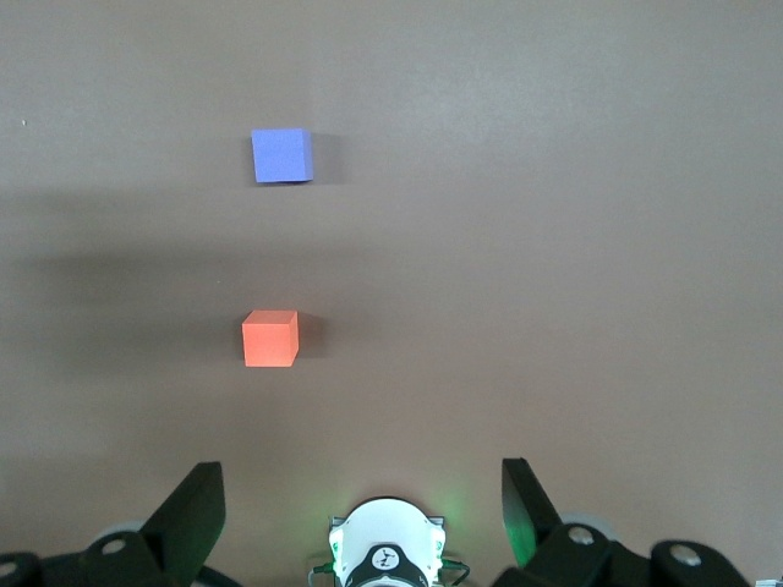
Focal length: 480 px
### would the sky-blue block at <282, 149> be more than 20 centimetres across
No

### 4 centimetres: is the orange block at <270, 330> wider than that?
Yes

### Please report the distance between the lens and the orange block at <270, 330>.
Maybe 62.1 centimetres.

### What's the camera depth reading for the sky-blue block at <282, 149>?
55.7 centimetres from the camera.

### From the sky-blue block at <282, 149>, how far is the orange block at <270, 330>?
I get 22.9 centimetres.

